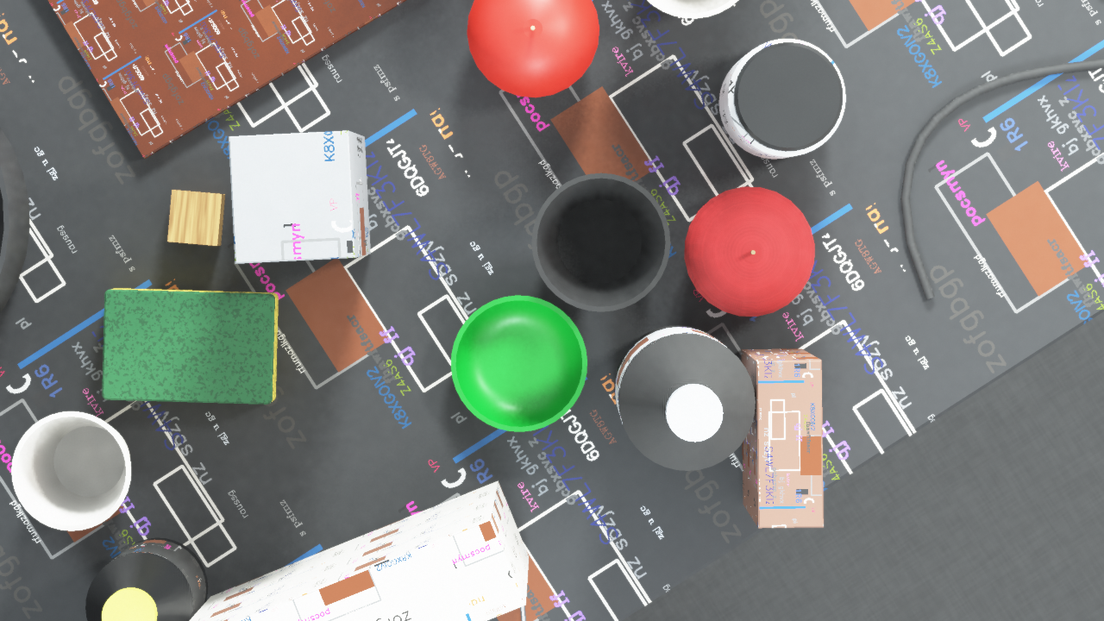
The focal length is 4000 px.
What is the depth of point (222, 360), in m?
2.383
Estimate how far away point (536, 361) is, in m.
2.414
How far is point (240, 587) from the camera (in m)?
2.391
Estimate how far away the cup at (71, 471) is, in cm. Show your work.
True size ≈ 6.9 cm
Endpoints: (29, 429), (113, 512)
Apparent size = sqrt((113 - 29)^2 + (512 - 429)^2) = 118 px
Depth = focal length * true size / apparent size = 4000 * 6.9 / 118 = 233.9 cm
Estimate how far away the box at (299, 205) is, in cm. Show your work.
True size ≈ 7.0 cm
Endpoints: (296, 133), (302, 259)
Apparent size = sqrt((302 - 296)^2 + (259 - 133)^2) = 126 px
Depth = focal length * true size / apparent size = 4000 * 7.0 / 126 = 222.2 cm
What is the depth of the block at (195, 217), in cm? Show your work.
True size ≈ 3.1 cm
Endpoints: (194, 243), (198, 192)
Apparent size = sqrt((198 - 194)^2 + (243 - 192)^2) = 51 px
Depth = focal length * true size / apparent size = 4000 * 3.1 / 51 = 243.1 cm
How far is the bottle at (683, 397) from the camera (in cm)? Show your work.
True size ≈ 7.5 cm
Endpoints: (624, 427), (745, 366)
Apparent size = sqrt((745 - 624)^2 + (427 - 366)^2) = 136 px
Depth = focal length * true size / apparent size = 4000 * 7.5 / 136 = 220.6 cm
